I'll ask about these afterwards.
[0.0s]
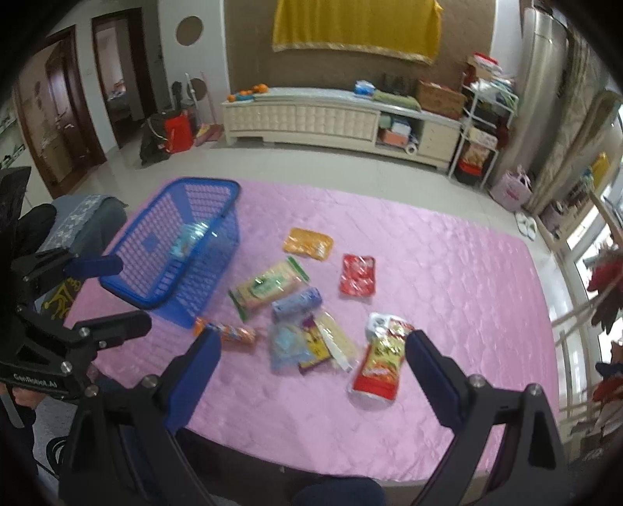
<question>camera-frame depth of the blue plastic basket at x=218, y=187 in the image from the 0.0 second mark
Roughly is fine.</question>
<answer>The camera is 391 millimetres from the blue plastic basket at x=218, y=187 in the image from the 0.0 second mark.</answer>
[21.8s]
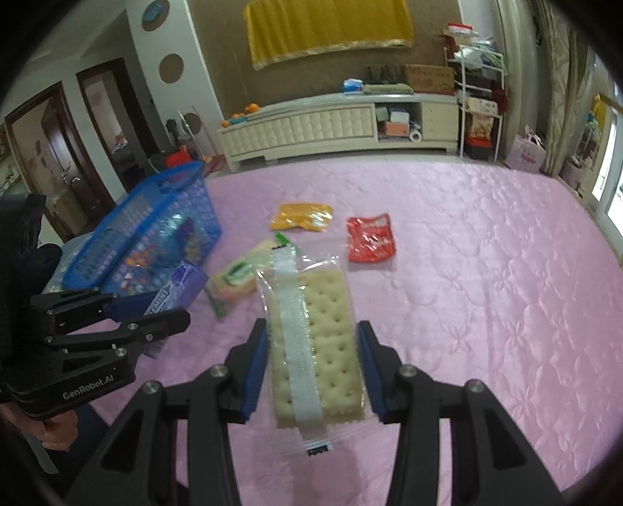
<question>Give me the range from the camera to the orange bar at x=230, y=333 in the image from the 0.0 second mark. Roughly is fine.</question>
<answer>Somewhere near 323 millimetres.</answer>
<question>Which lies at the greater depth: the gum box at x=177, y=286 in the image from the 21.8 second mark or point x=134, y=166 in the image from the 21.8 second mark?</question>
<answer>The farther one is point x=134, y=166 in the image from the 21.8 second mark.</answer>
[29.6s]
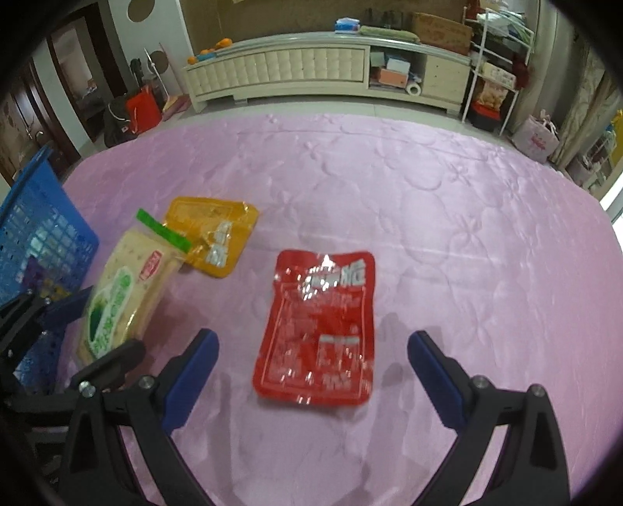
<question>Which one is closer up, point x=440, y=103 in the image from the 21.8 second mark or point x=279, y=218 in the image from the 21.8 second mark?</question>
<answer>The closer one is point x=279, y=218 in the image from the 21.8 second mark.</answer>
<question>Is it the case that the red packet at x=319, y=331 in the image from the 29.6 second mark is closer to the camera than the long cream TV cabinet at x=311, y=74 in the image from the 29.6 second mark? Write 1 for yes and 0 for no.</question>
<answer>1</answer>
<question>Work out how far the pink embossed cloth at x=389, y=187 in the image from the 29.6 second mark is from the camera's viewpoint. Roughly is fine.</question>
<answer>That's 187 millimetres.</answer>
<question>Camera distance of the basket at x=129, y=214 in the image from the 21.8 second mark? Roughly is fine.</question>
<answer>Roughly 318 millimetres.</answer>
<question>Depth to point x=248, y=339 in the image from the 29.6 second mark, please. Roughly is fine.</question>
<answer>It's roughly 136 millimetres from the lens.</answer>
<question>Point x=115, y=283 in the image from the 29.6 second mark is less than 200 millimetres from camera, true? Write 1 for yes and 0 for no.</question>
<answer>1</answer>
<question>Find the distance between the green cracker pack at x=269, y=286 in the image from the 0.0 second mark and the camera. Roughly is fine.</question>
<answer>Approximately 383 millimetres.</answer>
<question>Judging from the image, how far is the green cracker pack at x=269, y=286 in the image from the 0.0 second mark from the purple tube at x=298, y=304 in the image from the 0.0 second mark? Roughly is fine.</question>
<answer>Best guess: 59 millimetres.</answer>
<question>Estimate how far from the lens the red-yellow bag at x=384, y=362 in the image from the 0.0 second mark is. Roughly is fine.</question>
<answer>Close to 307 millimetres.</answer>
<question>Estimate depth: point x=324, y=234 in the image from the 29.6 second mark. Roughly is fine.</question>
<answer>Depth: 168 millimetres.</answer>
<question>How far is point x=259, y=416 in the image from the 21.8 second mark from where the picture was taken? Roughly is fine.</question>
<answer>Looks like 193 millimetres.</answer>
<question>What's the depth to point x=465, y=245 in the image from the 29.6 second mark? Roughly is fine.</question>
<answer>I'd say 156 millimetres.</answer>
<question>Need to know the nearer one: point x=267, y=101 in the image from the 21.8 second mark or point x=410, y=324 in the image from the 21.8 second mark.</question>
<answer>Going with point x=410, y=324 in the image from the 21.8 second mark.</answer>
